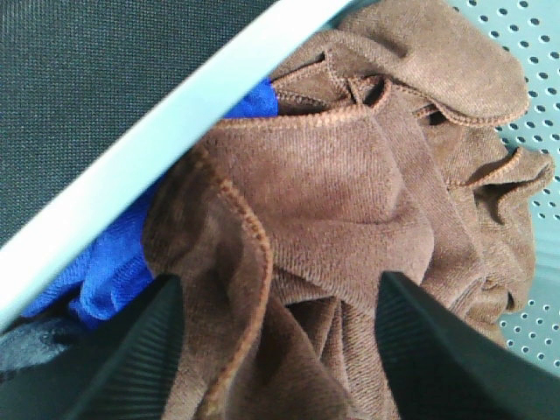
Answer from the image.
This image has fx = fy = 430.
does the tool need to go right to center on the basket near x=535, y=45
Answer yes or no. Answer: Yes
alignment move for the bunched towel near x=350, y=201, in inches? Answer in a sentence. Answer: Shift it 1.2 in to the right and 0.3 in up.
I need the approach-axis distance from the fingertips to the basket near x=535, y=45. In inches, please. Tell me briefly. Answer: About 4.5 in along the axis.
